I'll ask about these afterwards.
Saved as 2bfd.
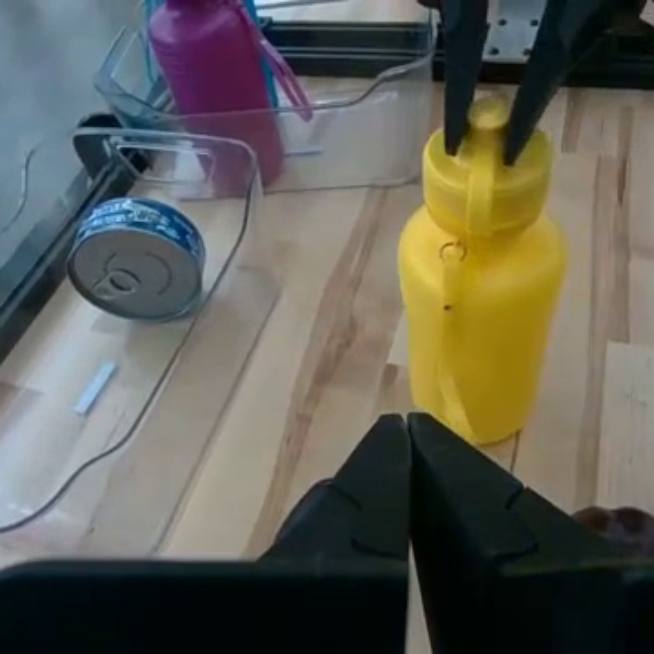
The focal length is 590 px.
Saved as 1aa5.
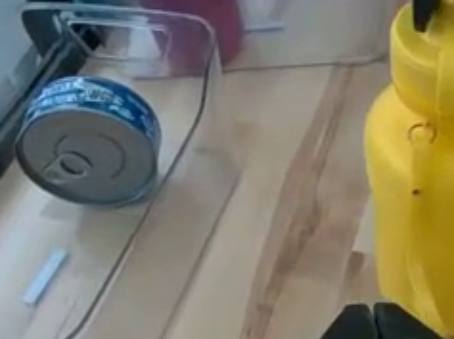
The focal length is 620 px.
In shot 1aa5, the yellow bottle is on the right.
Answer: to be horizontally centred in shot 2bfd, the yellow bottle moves left.
